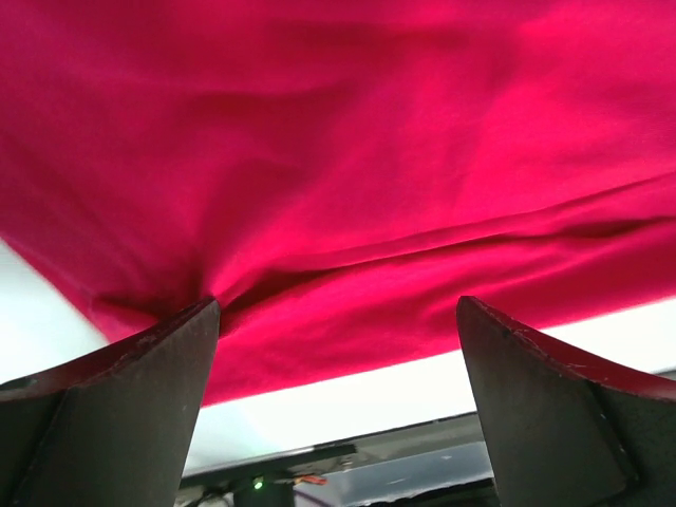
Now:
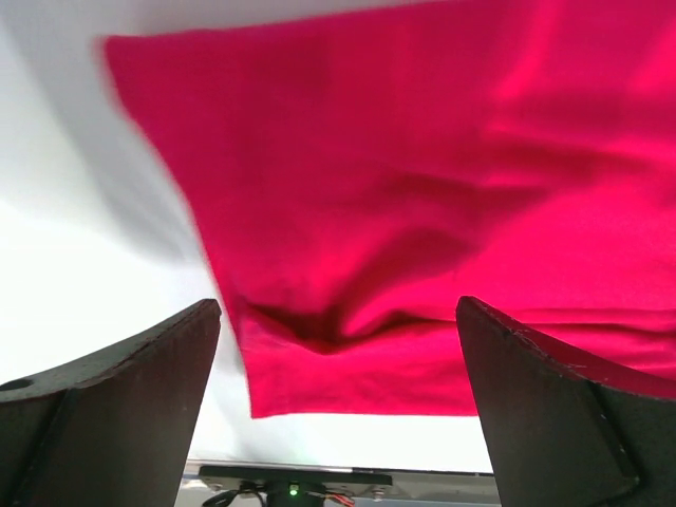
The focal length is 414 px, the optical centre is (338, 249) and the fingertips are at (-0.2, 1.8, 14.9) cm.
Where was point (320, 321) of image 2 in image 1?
[181, 299]
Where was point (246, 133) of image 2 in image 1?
out of view
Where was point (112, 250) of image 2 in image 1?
out of view
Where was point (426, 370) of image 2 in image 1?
[326, 328]
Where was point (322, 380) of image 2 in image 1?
[223, 364]
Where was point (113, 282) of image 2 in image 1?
out of view
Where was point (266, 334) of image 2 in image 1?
[126, 327]
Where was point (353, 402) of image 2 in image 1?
[263, 381]
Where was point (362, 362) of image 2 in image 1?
[259, 335]
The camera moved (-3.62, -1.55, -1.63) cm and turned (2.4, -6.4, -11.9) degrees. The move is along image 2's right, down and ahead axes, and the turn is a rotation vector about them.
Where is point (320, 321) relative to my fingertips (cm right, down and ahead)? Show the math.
In image 1: (181, 299)
Lens distortion: small
Corrected for the turn = (181, 299) rotated by (-2.4, 6.4, 11.9) degrees = (223, 287)
Shift in x = 223 - 320 = -97 px
Pixels from centre = 223 - 338 = -115 px
Depth = (focal length · move right - pixels from centre · move ahead) / shift = (414 · (-3.62) - (-115) · (-1.63)) / (-97) = (-1498.68 - 187.45) / (-97) = -1686.13 / (-97) = 17.4 cm
Right of the camera = (x - centre x) · depth / focal length = (320 - 338) · 17.4 / 414 = -0.8 cm
Down from the camera = (y - centre y) · depth / focal length = (321 - 249) · 17.4 / 414 = 3.0 cm
Offset = (right, down, depth) - fingertips = (-0.8, 3.0, 17.4) - (-0.2, 1.8, 14.9) = (-0.6, 1.2, 2.5) cm
Would closing now pinch that exact spot? no
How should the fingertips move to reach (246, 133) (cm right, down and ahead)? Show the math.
In image 1: out of view, so can't triangulate
Depth ≈ 11.2 cm
Right of the camera = (x - centre x) · depth / focal length = (246 - 338) · 11.2 / 414 = -2.5 cm
Down from the camera = (y - centre y) · depth / focal length = (133 - 249) · 11.2 / 414 = -3.1 cm
Offset = (right, down, depth) - fingertips = (-2.5, -3.1, 11.2) - (-0.2, 1.8, 14.9) = (-2.3, -4.9, -3.7) cm
Would closing now pinch that exact spot? no
